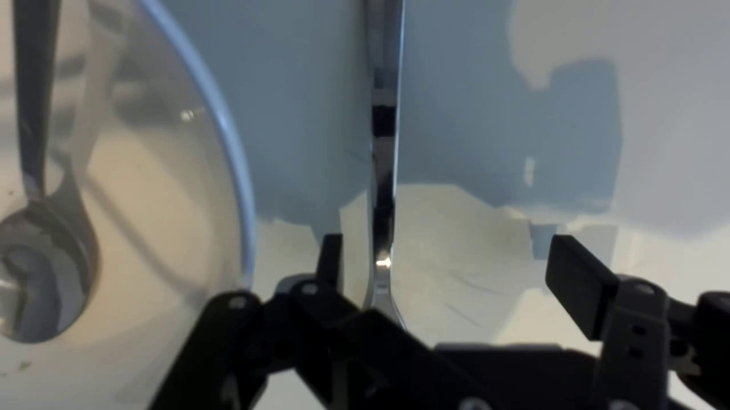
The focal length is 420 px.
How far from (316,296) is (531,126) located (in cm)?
9.9

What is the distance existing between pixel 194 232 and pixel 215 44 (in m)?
0.066

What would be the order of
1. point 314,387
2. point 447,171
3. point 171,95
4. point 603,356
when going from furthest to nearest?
1. point 447,171
2. point 171,95
3. point 314,387
4. point 603,356

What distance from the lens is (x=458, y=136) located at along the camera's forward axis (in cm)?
15.4

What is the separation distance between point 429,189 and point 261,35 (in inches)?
3.19

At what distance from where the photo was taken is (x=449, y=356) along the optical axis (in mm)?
90

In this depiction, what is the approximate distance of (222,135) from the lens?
147 millimetres

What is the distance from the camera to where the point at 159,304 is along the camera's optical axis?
15.9cm

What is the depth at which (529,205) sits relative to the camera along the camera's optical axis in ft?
0.535

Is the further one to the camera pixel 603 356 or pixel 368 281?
pixel 368 281

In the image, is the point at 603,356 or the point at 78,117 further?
the point at 78,117

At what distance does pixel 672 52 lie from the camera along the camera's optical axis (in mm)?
146

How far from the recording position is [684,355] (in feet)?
0.376

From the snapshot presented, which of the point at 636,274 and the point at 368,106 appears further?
the point at 636,274

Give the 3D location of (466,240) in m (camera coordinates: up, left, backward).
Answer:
(-0.013, -0.039, -0.167)

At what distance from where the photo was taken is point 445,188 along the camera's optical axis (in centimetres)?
16.0

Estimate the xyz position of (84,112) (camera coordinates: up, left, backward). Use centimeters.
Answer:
(3.1, 9.3, -13.8)

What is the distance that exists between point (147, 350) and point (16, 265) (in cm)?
5.4

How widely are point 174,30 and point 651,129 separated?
170mm

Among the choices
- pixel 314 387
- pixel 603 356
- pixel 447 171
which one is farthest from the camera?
pixel 447 171

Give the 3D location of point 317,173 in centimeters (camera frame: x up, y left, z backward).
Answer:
(1.3, 1.9, -15.7)

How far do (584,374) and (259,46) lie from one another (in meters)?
0.134

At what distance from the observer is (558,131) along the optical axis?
0.154 metres
